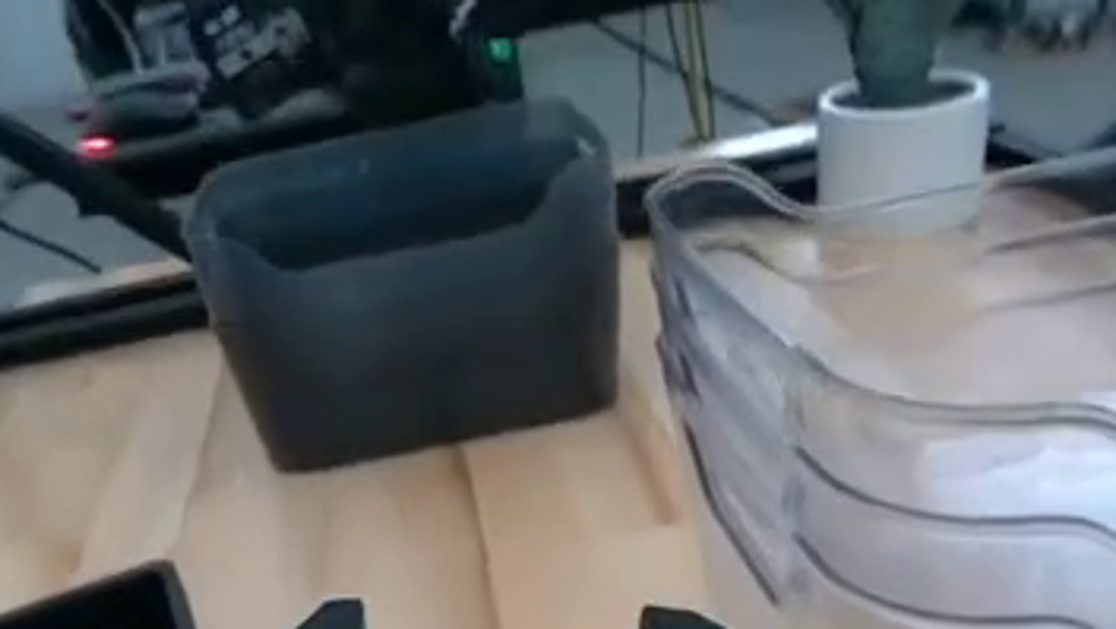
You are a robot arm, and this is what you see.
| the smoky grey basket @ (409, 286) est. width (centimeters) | 18.4 |
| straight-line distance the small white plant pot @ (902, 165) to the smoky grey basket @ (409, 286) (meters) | 0.317 |
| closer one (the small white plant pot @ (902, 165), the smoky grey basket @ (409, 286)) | smoky grey basket |
